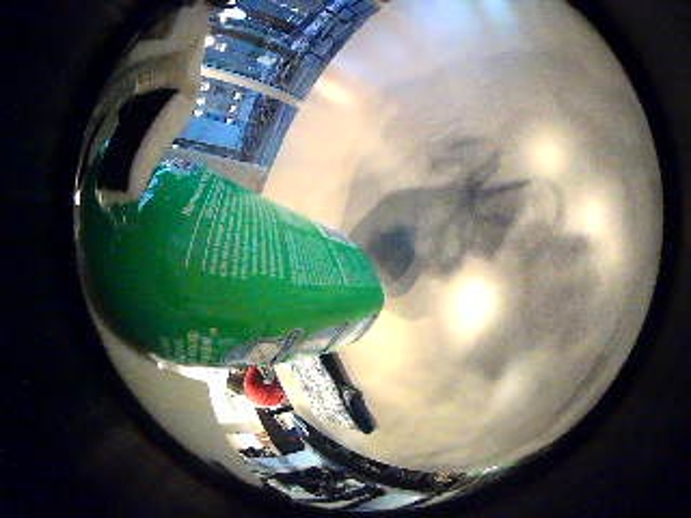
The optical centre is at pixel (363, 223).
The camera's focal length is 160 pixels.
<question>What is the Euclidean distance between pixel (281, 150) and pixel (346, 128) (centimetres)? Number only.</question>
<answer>37.0</answer>
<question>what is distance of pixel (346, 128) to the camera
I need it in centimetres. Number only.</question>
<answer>23.7</answer>
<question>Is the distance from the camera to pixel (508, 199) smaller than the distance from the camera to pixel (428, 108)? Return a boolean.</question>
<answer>True</answer>
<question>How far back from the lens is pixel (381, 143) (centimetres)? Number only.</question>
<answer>18.3</answer>
